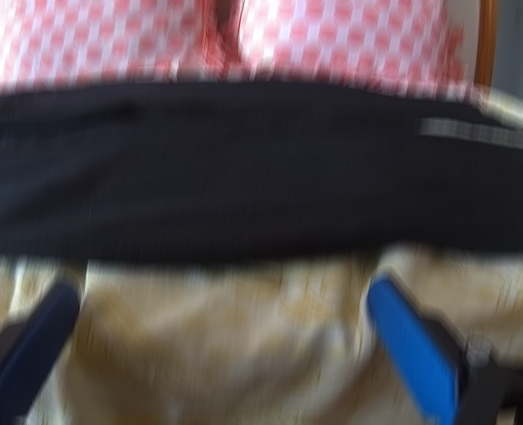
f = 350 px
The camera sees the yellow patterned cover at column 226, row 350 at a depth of 0.102 m.
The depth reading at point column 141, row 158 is 0.203 m.
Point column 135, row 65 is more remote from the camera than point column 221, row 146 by 0.256 m.
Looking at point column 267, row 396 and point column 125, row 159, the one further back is point column 125, row 159.
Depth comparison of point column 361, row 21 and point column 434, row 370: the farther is point column 361, row 21.
